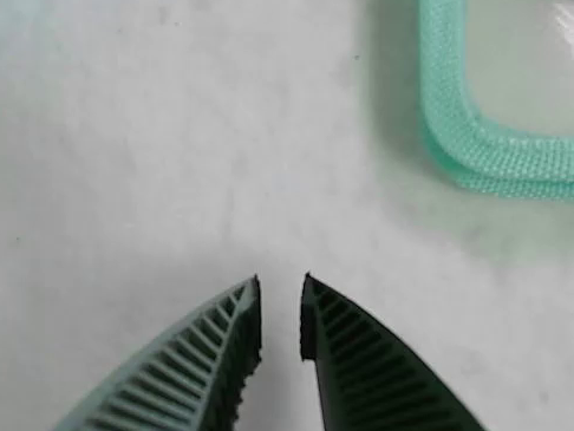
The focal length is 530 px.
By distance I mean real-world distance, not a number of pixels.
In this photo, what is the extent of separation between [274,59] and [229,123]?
0.03 metres

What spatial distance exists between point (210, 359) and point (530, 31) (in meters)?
0.15

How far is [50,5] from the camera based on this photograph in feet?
0.64

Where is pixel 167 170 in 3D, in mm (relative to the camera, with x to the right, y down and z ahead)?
(-42, -16, 186)

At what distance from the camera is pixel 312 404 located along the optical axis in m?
0.18

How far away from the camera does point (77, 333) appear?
18.6cm

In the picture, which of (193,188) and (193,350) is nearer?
(193,350)

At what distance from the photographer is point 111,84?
191 millimetres

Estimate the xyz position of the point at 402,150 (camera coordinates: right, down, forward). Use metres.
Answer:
(0.039, -0.022, 0.179)

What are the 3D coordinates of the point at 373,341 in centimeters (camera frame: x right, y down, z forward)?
(1.7, 2.5, 10.8)

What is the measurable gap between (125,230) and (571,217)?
0.15m

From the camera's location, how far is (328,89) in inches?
7.16

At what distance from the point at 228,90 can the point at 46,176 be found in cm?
7.2

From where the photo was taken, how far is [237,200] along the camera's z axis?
183 mm

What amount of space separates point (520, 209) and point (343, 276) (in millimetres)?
62

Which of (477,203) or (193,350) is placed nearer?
(193,350)

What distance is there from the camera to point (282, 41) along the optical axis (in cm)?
18.4

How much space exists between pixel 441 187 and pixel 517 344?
0.06 m

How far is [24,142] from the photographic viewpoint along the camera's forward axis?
0.630 ft

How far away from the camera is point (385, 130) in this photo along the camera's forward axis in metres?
0.18
